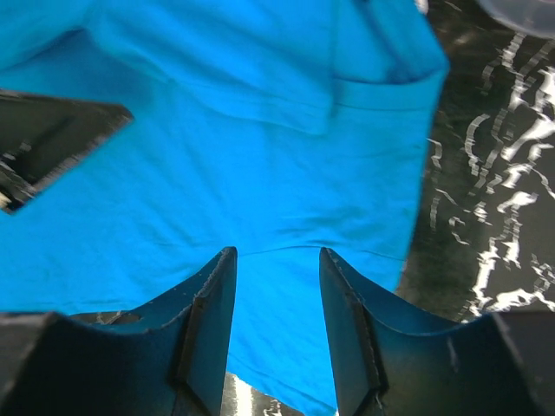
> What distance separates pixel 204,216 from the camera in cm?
28.9
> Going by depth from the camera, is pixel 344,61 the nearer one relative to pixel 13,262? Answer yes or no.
yes
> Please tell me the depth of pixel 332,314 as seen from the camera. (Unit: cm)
11.6
